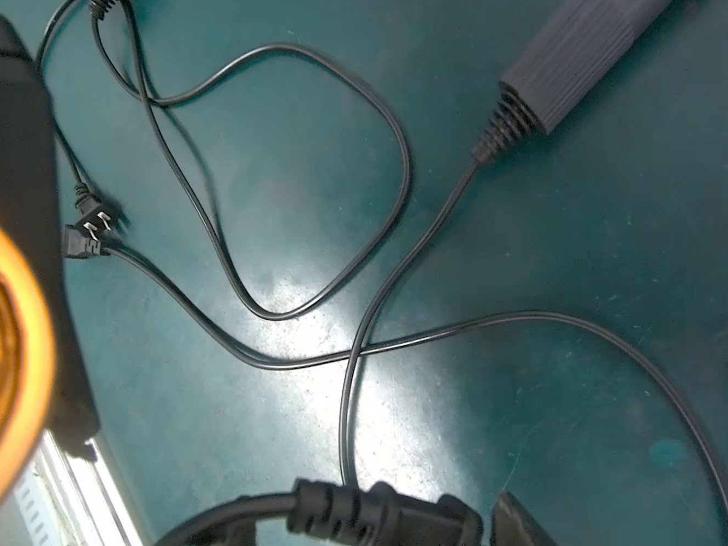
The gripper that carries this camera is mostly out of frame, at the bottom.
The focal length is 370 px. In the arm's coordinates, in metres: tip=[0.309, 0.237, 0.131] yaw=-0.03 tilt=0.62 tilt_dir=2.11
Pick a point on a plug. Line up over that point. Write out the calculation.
Plug: pixel (411, 540)
Spot straight below the gripper: (370, 517)
Offset right in the image ≈ 0.011 m
Offset up in the image ≈ -0.003 m
Image right, in the arm's axes = (cos(yaw), sin(yaw)) = (cos(-0.03), sin(-0.03)) = (1.000, -0.030)
Image up, in the arm's axes = (-sin(yaw), cos(yaw)) = (0.030, 1.000)
Move = offset right * image right + offset up * image up = 0.011 * (1.000, -0.030) + (-0.003) * (0.030, 1.000) = (0.011, -0.003) m
Target = tip + move = (0.309, 0.237) + (0.011, -0.003) = (0.320, 0.234) m
Distance to move = sqrt(0.011^2 + (-0.003)^2) = 0.011 m
Lined up to begin with (within 0.02 m)? 0.011 < 0.02, so yes
